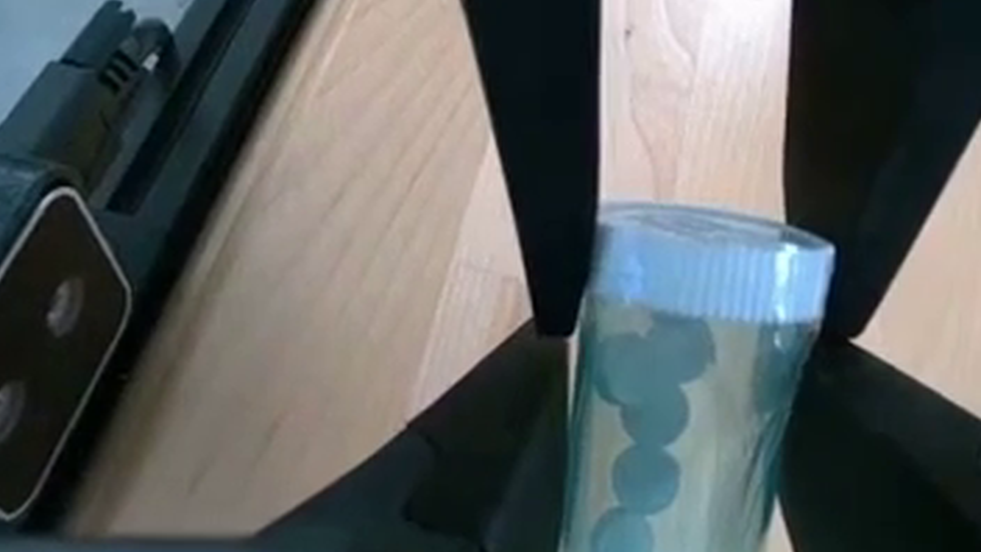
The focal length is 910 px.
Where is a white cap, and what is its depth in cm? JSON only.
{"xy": [692, 260], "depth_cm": 8.4}
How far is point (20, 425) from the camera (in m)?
0.14
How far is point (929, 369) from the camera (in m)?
0.22
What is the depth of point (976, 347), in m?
0.22
